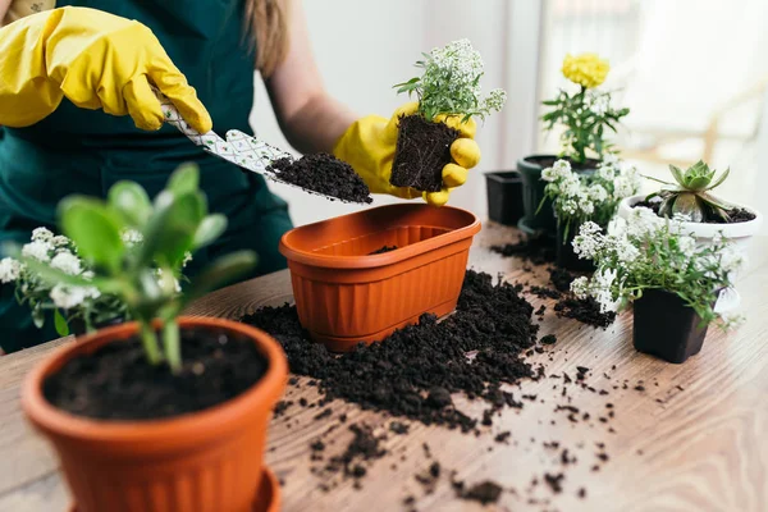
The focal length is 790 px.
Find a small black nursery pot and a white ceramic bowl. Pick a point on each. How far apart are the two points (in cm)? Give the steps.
Small black nursery pot: pixel (667, 327), depth ≈ 78.6 cm
White ceramic bowl: pixel (708, 229), depth ≈ 82.8 cm
Offset in the image plane ≈ 11.4 cm
Depth offset = 82.8 − 78.6 = 4.2 cm
Straight-line distance = √(offset in the image plane² + depth offset²) = √(11.4² + 4.2²) = 12.1 cm
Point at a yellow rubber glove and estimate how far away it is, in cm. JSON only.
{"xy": [382, 149], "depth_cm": 104.2}
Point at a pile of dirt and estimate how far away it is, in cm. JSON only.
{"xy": [421, 357], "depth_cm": 78.8}
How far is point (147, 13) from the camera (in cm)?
104.5
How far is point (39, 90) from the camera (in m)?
0.874
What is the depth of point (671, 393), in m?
0.742
